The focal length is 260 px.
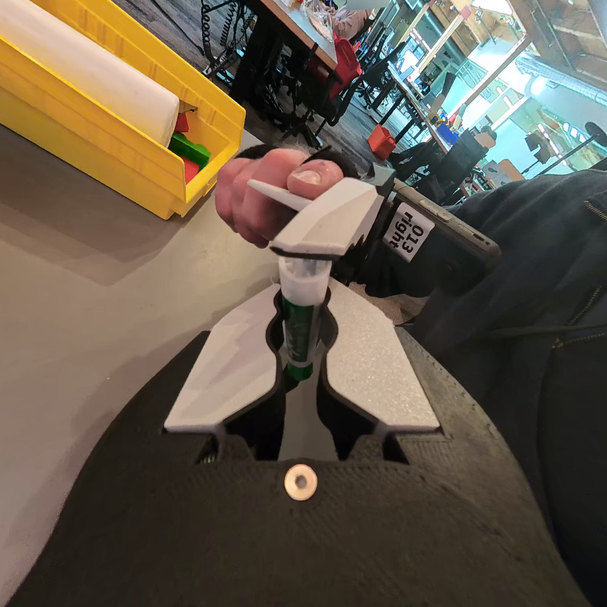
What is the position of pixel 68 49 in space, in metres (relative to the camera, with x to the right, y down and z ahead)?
(-0.231, -0.250, 0.253)

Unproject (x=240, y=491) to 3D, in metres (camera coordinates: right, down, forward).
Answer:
(-0.012, 0.035, 0.048)

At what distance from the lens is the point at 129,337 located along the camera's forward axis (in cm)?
25.0

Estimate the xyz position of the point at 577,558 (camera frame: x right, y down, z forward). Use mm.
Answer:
(202, 188, 190)

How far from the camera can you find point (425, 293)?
15.22 inches

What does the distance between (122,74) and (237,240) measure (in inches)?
8.39

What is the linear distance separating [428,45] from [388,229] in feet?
23.907

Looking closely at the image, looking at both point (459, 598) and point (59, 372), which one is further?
point (59, 372)

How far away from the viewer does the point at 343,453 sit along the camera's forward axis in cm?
32.2

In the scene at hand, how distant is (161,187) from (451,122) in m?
5.007

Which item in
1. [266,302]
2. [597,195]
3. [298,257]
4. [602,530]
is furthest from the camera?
[597,195]

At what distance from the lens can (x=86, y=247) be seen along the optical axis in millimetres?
268

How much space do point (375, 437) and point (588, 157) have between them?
5573 millimetres

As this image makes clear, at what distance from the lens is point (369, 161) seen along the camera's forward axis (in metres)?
3.622

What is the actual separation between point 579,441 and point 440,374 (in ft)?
0.766

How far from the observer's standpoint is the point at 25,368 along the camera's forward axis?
0.652 ft

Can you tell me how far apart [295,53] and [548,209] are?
8.541 ft

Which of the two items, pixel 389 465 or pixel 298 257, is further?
pixel 298 257

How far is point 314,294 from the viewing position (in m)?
0.101

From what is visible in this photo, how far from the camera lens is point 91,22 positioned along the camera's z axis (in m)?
0.349

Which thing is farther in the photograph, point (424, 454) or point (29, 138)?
point (29, 138)

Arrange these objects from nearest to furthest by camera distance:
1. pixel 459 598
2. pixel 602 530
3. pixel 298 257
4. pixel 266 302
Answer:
pixel 459 598 < pixel 298 257 < pixel 266 302 < pixel 602 530

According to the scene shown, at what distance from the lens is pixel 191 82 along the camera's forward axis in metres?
0.383
